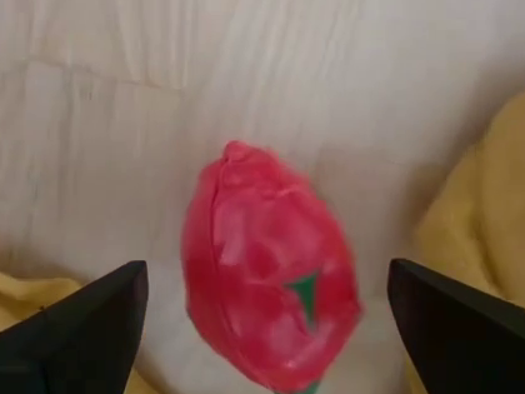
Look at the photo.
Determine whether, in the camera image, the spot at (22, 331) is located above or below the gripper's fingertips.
The spot at (22, 331) appears below the gripper's fingertips in the camera image.
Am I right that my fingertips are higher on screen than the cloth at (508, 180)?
No.
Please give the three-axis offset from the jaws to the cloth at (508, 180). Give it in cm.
To get to the cloth at (508, 180): 7.0 centimetres to the right, 2.2 centimetres up and 1.4 centimetres forward.
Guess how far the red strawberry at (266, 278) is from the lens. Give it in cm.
The red strawberry at (266, 278) sits about 9.4 centimetres away.
